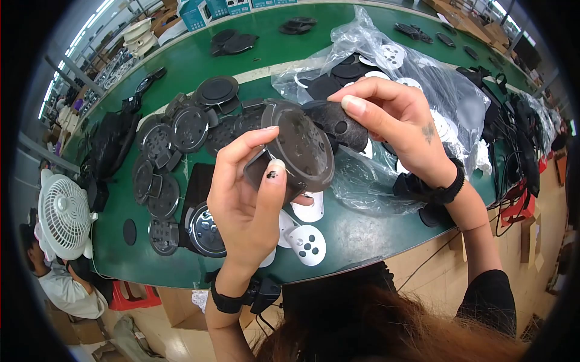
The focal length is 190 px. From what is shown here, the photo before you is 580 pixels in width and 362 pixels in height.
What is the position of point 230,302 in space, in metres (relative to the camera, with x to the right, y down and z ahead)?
(-0.086, 0.152, 0.189)

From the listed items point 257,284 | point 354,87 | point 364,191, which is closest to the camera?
point 354,87

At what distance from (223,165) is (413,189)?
224 millimetres

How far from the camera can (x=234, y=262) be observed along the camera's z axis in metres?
0.155

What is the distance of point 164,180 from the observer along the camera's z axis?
0.980 feet

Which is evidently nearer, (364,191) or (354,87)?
(354,87)

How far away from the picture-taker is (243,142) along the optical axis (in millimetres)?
119

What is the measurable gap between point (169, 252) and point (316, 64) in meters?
0.487

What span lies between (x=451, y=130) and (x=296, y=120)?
0.308 metres

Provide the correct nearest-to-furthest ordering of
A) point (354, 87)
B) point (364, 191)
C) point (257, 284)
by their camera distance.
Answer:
point (354, 87), point (257, 284), point (364, 191)

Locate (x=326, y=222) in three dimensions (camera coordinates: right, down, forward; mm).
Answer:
(43, 61, 278)

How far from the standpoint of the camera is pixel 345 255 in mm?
260

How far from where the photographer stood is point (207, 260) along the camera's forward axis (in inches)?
10.52

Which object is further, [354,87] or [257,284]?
[257,284]

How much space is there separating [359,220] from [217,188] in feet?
0.718

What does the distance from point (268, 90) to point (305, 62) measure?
11.3 centimetres

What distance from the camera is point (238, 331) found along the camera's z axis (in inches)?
9.13

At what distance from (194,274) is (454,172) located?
1.342ft

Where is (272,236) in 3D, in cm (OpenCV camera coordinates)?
(-1.8, 3.8, 12.8)

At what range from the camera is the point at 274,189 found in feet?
0.407

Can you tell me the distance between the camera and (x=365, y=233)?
26.6 cm

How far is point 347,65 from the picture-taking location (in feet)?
1.119
